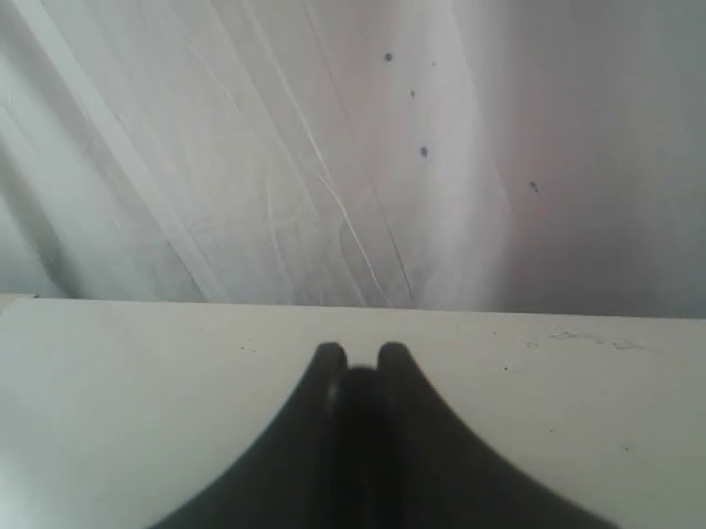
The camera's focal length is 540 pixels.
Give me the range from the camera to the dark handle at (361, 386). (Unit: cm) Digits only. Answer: 10
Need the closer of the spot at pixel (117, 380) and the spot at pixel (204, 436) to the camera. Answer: spot at pixel (204, 436)
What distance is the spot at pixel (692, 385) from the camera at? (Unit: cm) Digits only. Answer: 41
